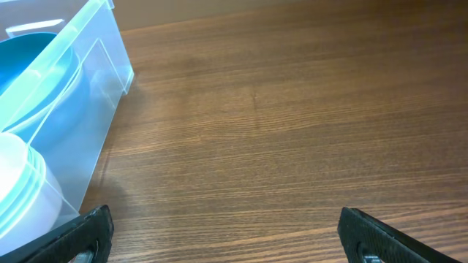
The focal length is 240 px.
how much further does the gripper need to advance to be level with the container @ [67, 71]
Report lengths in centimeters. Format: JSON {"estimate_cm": 16.1}
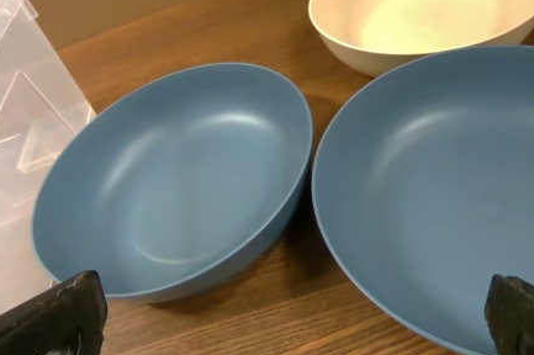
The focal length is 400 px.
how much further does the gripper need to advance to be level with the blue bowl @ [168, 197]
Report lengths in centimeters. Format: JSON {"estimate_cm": 19.3}
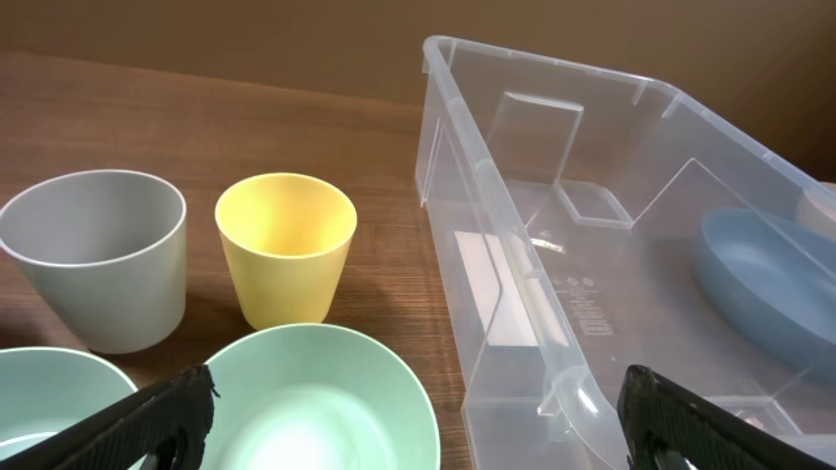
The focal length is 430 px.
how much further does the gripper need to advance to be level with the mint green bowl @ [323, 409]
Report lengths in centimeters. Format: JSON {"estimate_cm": 10.2}
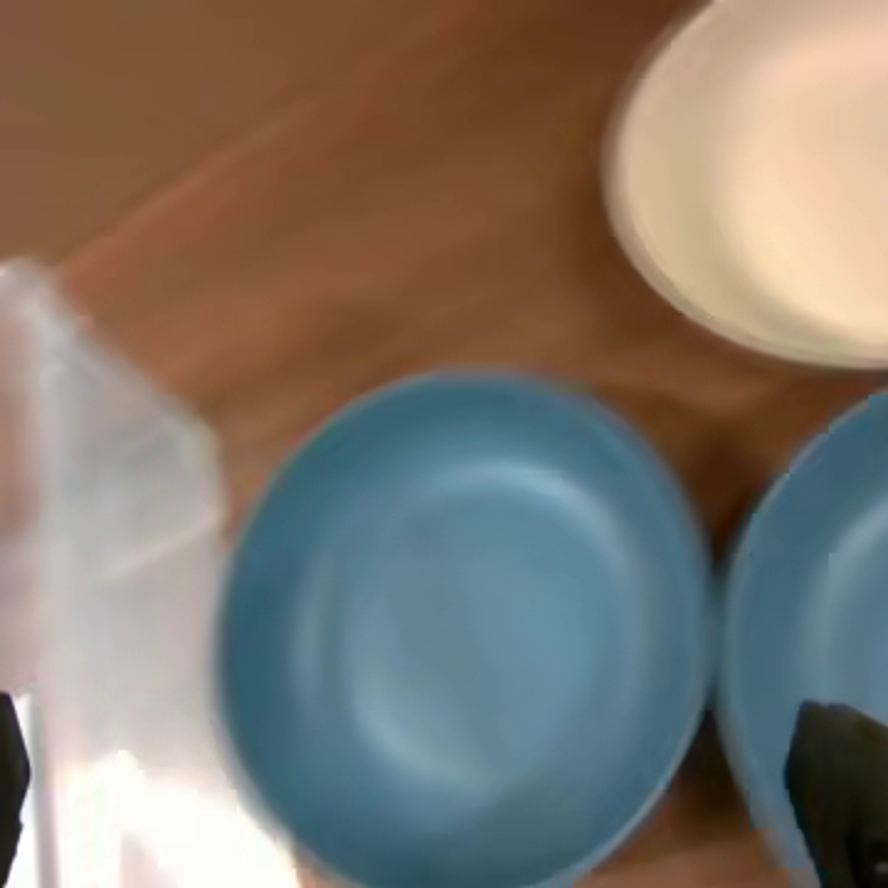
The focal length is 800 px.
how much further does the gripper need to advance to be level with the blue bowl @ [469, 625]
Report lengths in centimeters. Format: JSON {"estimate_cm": 20.8}
